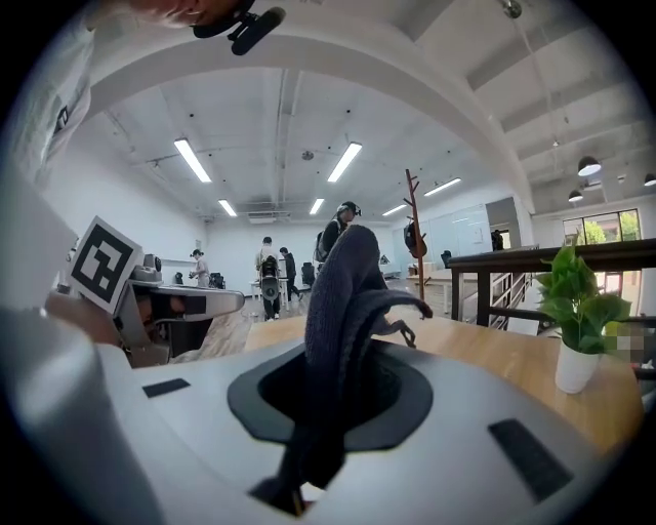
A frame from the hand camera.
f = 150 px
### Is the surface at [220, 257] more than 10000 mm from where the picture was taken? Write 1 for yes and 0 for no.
0

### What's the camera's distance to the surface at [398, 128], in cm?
250.1 cm

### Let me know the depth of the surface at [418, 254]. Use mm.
1036 mm

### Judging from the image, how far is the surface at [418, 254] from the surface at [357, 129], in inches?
118.2 in

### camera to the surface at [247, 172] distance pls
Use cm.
320.5 cm

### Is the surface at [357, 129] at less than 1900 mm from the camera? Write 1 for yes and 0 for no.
0

